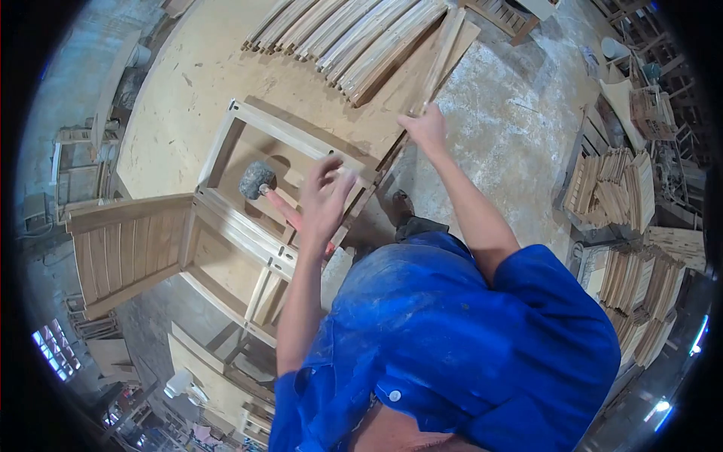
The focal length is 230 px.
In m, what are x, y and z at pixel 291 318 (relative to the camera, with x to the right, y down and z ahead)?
(-0.132, 0.170, 0.359)

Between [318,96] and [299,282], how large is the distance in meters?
0.44

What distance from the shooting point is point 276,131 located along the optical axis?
494 mm

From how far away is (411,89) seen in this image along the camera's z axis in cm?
48.4

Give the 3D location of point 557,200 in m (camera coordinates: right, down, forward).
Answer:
(1.342, -0.139, 1.232)

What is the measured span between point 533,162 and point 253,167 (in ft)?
5.20

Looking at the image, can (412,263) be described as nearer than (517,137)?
Yes

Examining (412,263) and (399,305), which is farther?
(412,263)

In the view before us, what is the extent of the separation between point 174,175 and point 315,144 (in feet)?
1.80

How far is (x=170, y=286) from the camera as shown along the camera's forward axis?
1557mm

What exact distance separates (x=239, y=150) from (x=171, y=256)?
411mm

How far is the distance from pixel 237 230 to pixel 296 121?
0.33m

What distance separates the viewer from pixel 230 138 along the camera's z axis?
53.6 centimetres

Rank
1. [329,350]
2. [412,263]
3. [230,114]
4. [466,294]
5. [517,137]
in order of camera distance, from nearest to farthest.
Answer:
[466,294] < [329,350] < [412,263] < [230,114] < [517,137]

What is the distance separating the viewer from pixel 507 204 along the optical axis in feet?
4.29

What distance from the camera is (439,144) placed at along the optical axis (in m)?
0.41

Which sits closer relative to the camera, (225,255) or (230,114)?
(230,114)

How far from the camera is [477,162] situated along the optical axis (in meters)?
1.28

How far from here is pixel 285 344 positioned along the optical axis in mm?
354

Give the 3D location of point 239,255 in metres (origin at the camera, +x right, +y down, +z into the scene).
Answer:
(-0.385, 0.105, 0.613)

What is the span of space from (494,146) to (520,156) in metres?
0.21

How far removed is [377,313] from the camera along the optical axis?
29.6cm

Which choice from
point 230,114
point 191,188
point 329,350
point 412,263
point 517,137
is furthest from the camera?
point 517,137
